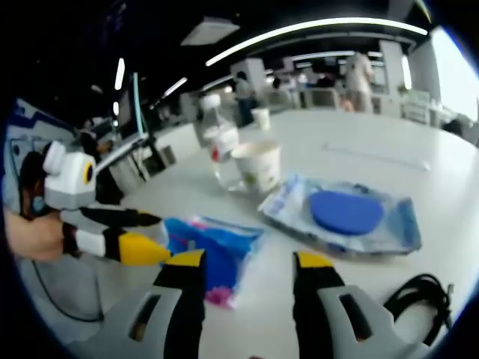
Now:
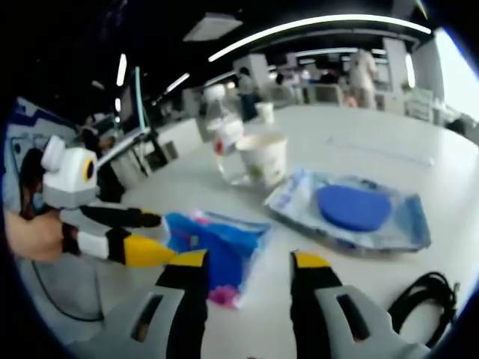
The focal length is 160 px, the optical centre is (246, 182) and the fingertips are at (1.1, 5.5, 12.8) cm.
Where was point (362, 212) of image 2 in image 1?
[354, 216]
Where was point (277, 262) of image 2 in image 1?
[270, 265]
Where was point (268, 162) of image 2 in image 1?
[262, 170]
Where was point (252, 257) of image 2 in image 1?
[245, 260]
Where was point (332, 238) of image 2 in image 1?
[323, 242]
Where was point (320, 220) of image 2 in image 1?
[312, 225]
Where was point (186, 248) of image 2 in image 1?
[183, 250]
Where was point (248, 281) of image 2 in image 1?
[241, 283]
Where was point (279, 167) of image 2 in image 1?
[273, 174]
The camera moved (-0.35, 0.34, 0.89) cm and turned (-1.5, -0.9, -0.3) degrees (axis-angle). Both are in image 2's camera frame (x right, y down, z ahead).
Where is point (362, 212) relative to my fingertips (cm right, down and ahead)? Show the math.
Match in image 1: (354, 216)
Lens distortion: too large to triangulate
Depth ≈ 15.1 cm
Right of the camera ≈ 13.8 cm
Down from the camera ≈ 3.5 cm
Offset = (right, down, depth) - fingertips = (13.8, 3.5, 15.1) - (1.1, 5.5, 12.8) = (12.7, -2.0, 2.3) cm
If I closed now, would that point be between the fingertips? no
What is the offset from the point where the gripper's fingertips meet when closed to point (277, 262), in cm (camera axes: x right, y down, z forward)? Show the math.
Match in image 1: (270, 265)
Lens distortion: small
With the camera's turn undone = (270, 265) rotated by (1.5, 0.9, 0.3) degrees = (272, 260)
Disparity in x = 272 - 277 = -5 px, too small to triangulate
Depth ≈ 14.7 cm
Right of the camera ≈ 3.1 cm
Down from the camera ≈ 8.2 cm
Offset = (right, down, depth) - fingertips = (3.1, 8.2, 14.7) - (1.1, 5.5, 12.8) = (2.0, 2.7, 1.9) cm
If I closed now, would that point be between the fingertips? no
